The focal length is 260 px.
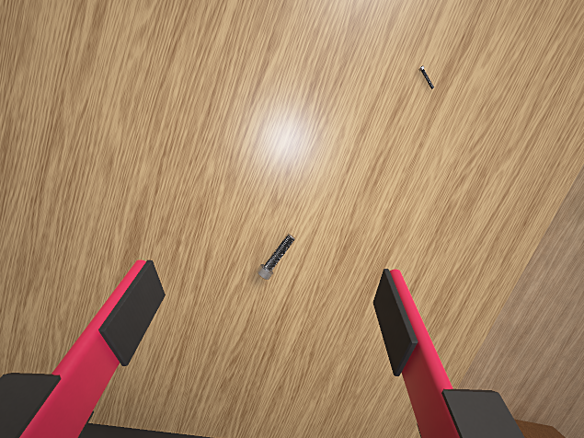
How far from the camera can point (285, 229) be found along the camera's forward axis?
0.254 metres

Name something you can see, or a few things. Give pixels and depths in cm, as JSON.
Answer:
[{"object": "bolt", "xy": [274, 258], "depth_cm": 24.6}]

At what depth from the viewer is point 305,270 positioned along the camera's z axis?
10.53 inches

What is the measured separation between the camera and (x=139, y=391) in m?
0.268

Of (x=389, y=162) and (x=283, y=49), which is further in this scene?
(x=389, y=162)

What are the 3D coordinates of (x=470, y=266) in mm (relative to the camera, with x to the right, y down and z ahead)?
(210, 56, 302)

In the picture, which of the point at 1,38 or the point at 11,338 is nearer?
the point at 1,38

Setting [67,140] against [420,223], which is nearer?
[67,140]

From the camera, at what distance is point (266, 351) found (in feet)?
0.925

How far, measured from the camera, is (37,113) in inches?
7.84

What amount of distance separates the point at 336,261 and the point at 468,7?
266 mm

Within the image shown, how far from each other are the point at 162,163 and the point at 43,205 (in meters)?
0.102

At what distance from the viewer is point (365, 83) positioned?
23.4 centimetres

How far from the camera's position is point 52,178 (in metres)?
0.211

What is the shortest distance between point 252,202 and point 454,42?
24.1 centimetres

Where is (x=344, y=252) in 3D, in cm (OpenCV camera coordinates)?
(5.5, 3.6, 27.0)

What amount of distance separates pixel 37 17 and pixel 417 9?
301mm

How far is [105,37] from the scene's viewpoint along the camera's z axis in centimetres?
19.5
